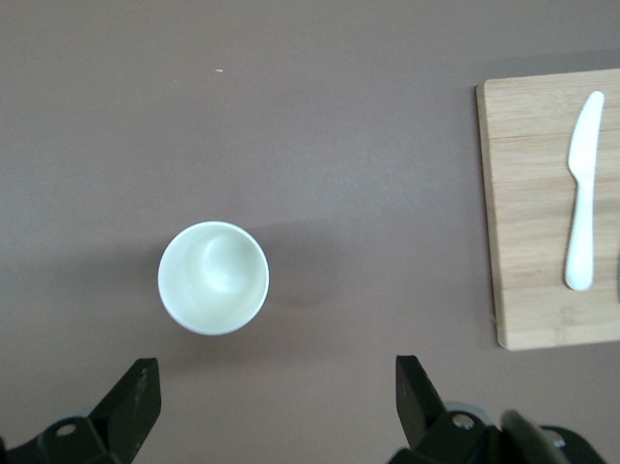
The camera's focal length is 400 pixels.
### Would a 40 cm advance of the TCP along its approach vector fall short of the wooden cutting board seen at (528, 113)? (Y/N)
N

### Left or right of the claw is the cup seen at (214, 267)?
Left

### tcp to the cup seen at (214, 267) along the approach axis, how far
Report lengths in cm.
14.6 cm

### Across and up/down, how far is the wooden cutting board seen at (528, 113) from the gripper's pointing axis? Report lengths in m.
Right by 0.209 m, up by 0.127 m

